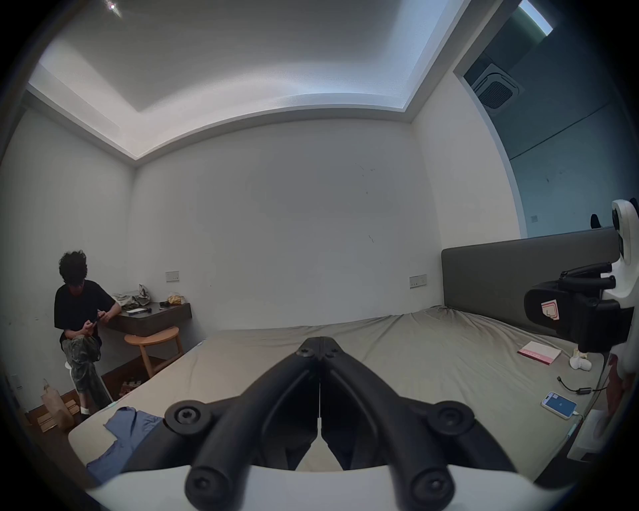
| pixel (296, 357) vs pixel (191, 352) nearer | pixel (296, 357) |
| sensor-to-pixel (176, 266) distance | 141 centimetres |
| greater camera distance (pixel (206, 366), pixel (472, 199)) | pixel (472, 199) |
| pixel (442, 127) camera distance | 111 centimetres |
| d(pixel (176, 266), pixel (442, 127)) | 263 centimetres |
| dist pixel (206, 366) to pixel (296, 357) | 107 centimetres |
